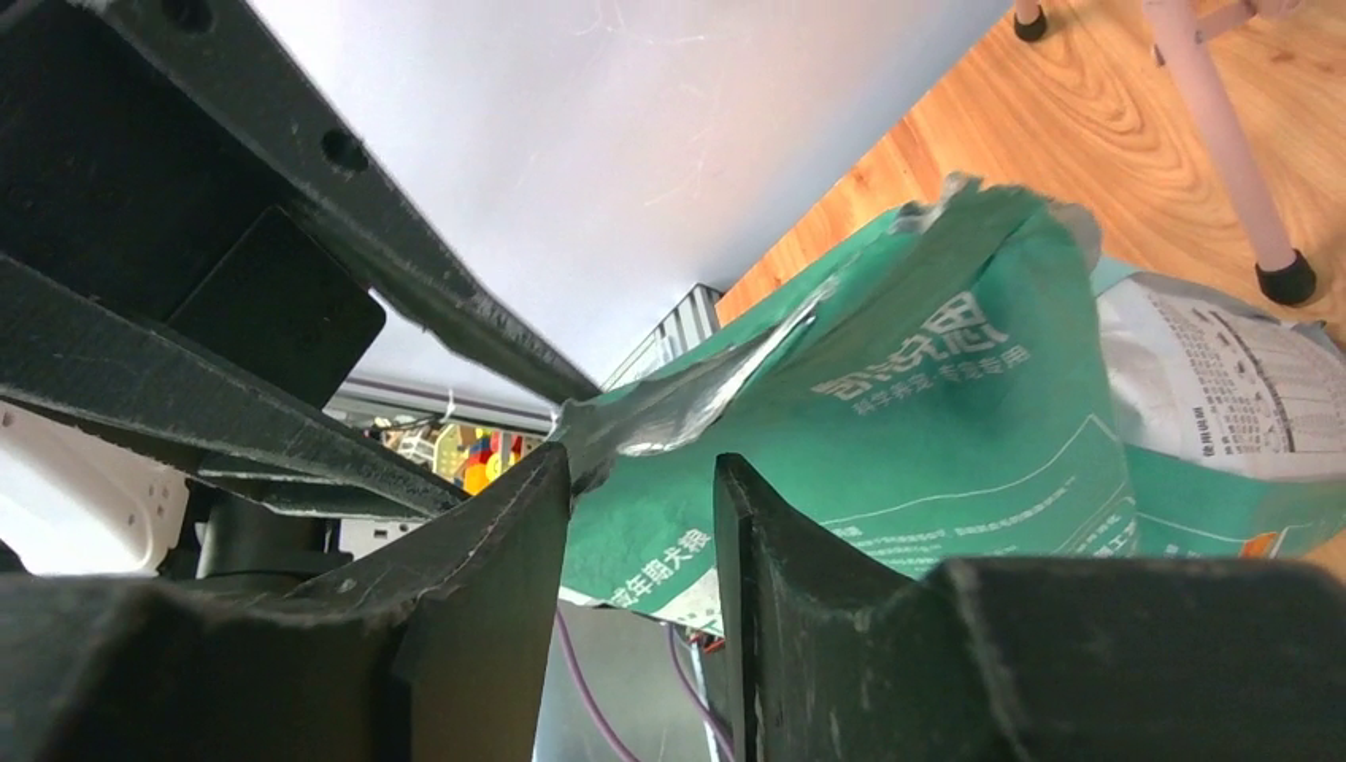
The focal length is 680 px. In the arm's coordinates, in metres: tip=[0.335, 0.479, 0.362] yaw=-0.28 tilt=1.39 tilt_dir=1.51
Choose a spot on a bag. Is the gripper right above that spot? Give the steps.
Bag: at (953, 399)
Where the gripper would land: (639, 459)
Offset right in the image ≈ 0.053 m
Offset up in the image ≈ 0.007 m
Image right, in the arm's axes = (cos(yaw), sin(yaw)) = (cos(-0.28), sin(-0.28)) = (0.961, -0.276)
Image up, in the arm's axes = (-sin(yaw), cos(yaw)) = (0.276, 0.961)
Move = offset right × image right + offset up × image up = 0.053 × (0.961, -0.276) + 0.007 × (0.276, 0.961) = (0.053, -0.008) m
New position = tip + move = (0.335, 0.479) + (0.053, -0.008) = (0.388, 0.471) m
Length of the move = √(0.053² + (-0.008)²) = 0.054 m
Lined up (within 0.02 m)? 0.054 ≥ 0.02, so no
